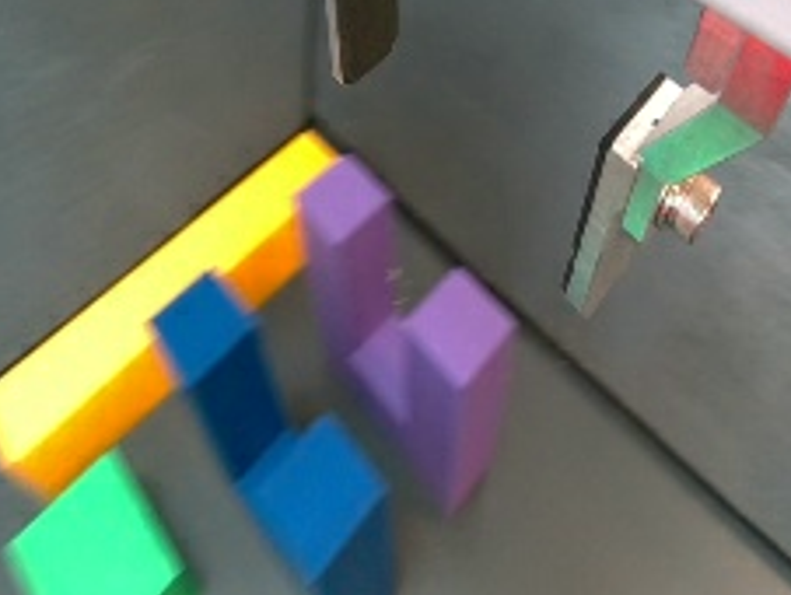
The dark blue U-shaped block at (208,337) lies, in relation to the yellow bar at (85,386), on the right side of it in the image.
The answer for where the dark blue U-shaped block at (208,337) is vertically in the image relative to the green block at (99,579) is up.
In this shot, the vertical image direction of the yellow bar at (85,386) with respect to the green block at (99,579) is up.
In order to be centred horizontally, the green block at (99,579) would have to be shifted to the right.
